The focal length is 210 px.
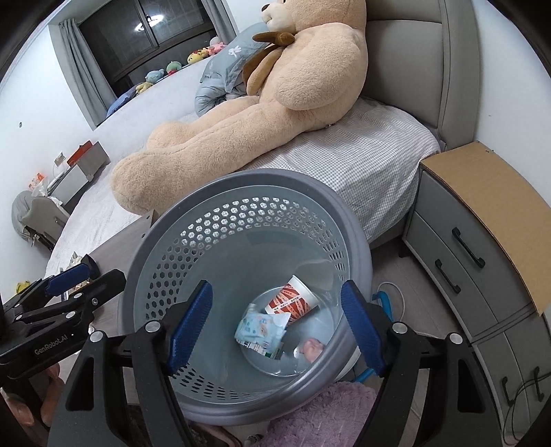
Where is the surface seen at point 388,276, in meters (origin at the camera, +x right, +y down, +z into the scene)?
(0.425, 0.156, 0.711)

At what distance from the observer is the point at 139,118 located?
51.09 inches

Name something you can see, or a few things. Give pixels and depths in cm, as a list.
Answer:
- cup (293, 301): 34.5 cm

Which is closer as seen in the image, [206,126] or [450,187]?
[450,187]

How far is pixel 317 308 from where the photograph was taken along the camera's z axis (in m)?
0.378

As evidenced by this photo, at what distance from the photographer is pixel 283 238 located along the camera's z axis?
0.313 meters

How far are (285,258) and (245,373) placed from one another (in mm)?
215

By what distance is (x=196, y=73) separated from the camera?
3.977ft

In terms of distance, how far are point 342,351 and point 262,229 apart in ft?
0.739

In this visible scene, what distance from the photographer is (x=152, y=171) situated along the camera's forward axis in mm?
396

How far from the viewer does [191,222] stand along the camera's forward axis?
0.913ft

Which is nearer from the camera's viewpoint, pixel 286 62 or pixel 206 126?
pixel 286 62

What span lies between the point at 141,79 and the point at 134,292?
2338 millimetres

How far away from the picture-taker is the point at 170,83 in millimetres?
1207

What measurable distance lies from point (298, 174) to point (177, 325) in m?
0.184

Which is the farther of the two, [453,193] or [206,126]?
[206,126]

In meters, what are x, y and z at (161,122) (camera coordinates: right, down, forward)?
(-0.965, -0.945, 1.396)

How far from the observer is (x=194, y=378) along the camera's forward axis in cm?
18.0
